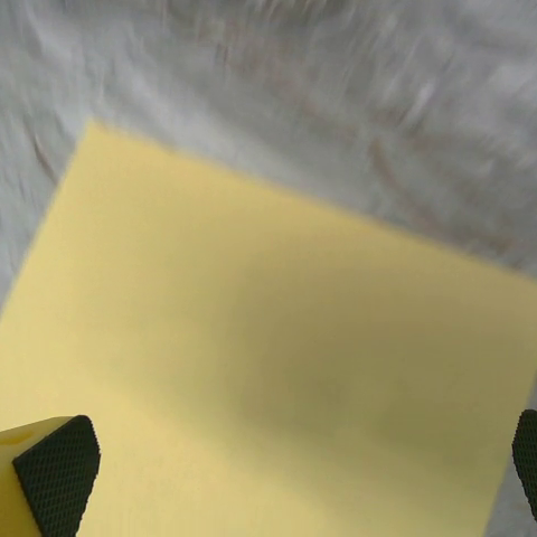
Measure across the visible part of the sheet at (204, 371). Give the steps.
Actual size ≈ 18.9 cm
Opposite edges: (8, 302), (502, 477)
Size in pixels = sqrt((502 - 8)^2 + (477 - 302)^2) = 524 px
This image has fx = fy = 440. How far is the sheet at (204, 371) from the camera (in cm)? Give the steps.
Depth = focal length * actual size / size in pixels = 440 * 18.9 / 524 = 15.9 cm
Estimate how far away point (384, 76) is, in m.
0.166
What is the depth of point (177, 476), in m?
0.153
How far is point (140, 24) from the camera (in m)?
0.177
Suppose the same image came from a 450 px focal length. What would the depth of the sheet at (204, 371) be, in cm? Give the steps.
Depth = focal length * actual size / size in pixels = 450 * 18.9 / 524 = 16.2 cm
